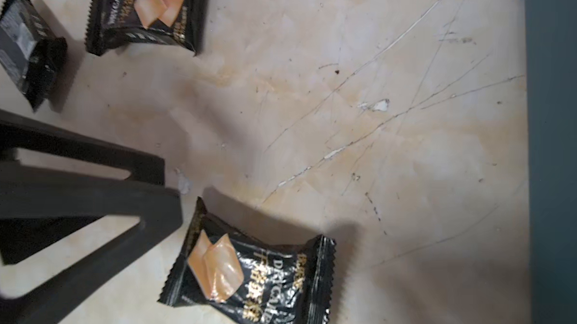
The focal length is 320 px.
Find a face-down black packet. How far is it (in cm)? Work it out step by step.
Location: (23, 41)
Edge pixels: (3, 67), (48, 26)
Size in the image = sqrt((48 - 3)^2 + (67 - 26)^2) = 61 px
Physical size: about 4.3 cm
Distance = focal length * physical size / size in the image = 320 * 4.3 / 61 = 22.6 cm
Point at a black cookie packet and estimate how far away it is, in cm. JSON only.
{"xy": [256, 283], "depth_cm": 14.7}
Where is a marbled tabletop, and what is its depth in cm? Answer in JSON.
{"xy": [330, 89], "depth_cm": 16.9}
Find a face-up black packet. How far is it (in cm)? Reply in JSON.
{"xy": [149, 7], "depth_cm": 19.0}
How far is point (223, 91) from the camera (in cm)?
18.9
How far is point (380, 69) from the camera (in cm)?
16.3
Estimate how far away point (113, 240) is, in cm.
12.2
